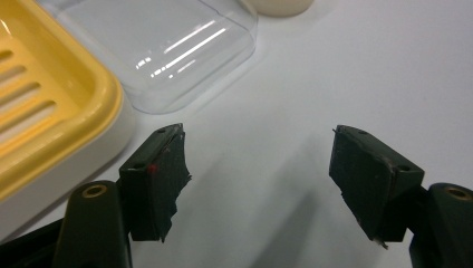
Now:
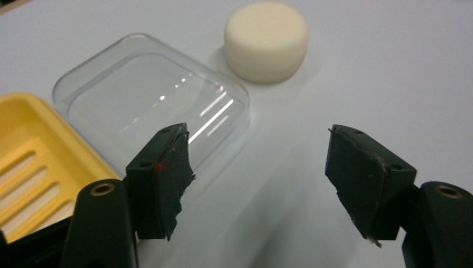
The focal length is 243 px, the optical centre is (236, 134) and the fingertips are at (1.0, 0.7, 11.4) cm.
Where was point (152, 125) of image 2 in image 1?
[148, 42]
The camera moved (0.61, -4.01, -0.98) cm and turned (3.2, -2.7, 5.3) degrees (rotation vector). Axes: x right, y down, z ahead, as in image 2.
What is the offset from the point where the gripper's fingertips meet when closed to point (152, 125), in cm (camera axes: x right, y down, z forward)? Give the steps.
In image 1: (148, 42)
Lens distortion: small
With the camera's turn undone = (148, 42) rotated by (-3.2, 2.7, -5.3) degrees = (155, 66)
Disparity in y = 66 − 125 = -59 px
Pixels from centre = 66 − 134 = -68 px
Depth = (focal length × move down − pixels from centre × move ahead) ÷ disparity = (243 × (-4.01) − (-68) × (-0.98)) ÷ (-59) = (-974.43 − 66.64) ÷ (-59) = -1041.07 ÷ (-59) = 17.6 cm
Right of the camera = (x − centre x) × depth ÷ focal length = (152 − 236) × 17.6 ÷ 243 = -6.1 cm
Down from the camera = (y − centre y) × depth ÷ focal length = (125 − 134) × 17.6 ÷ 243 = -0.7 cm
From the fingertips = (right, down, depth) − fingertips = (-6.1, -0.7, 17.6) − (1.0, 0.7, 11.4) = (-7.1, -1.4, 6.2) cm
Between the fingers? no
